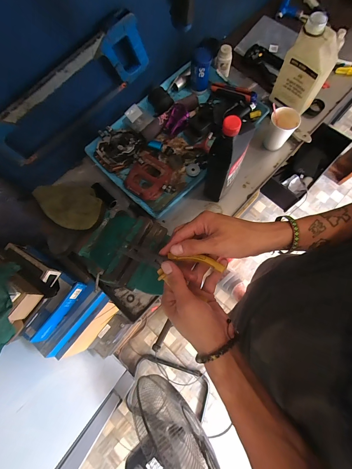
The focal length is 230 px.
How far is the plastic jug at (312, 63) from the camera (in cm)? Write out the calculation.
Edge pixels: (325, 12), (272, 102)
Physical size ≈ 25.9 cm
Apparent size = √((325 − 272)² + (102 − 12)²) = 104 px
Distance = focal length × physical size ÷ apparent size = 230 × 25.9 ÷ 104 = 57.3 cm
